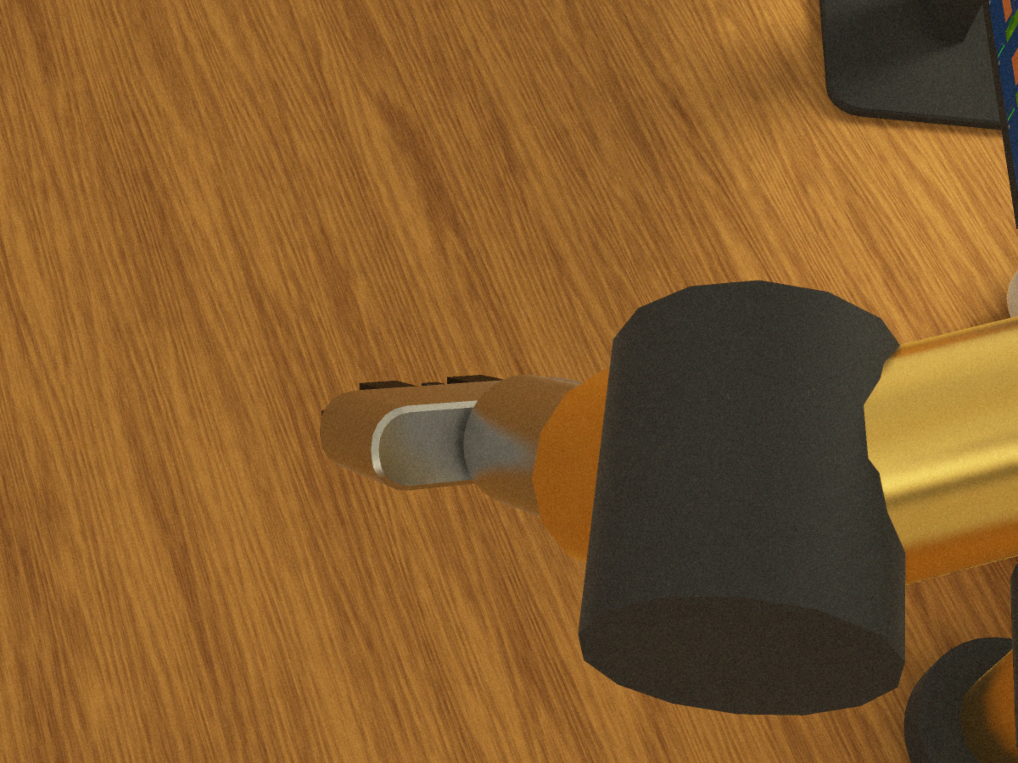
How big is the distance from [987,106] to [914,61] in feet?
0.224

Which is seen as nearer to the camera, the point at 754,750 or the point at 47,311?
the point at 754,750

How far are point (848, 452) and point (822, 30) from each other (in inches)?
35.30

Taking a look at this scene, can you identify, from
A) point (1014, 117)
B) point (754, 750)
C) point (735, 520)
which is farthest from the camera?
point (1014, 117)

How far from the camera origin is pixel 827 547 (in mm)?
390

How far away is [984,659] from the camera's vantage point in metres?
0.937

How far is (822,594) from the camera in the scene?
1.255 ft

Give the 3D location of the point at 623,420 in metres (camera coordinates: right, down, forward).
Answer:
(0.033, 0.011, 0.431)

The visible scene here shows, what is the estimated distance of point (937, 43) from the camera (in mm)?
1229

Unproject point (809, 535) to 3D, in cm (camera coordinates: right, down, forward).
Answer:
(7.8, 4.0, 39.0)

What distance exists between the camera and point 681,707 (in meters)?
0.941

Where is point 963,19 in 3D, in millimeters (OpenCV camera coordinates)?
(367, -292, 1210)

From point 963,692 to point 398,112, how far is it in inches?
23.18

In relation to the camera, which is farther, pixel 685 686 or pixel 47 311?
pixel 47 311

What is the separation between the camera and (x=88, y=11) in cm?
117.8

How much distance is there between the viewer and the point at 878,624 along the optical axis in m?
0.389

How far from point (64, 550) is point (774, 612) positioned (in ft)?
2.205

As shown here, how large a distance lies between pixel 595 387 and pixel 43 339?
0.648 meters

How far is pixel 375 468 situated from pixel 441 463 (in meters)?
0.026

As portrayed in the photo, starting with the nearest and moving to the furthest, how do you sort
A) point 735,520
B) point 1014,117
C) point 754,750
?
point 735,520 → point 754,750 → point 1014,117

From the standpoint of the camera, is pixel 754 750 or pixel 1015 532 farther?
pixel 754 750

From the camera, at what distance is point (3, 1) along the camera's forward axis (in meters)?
1.176

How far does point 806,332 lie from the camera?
1.381ft
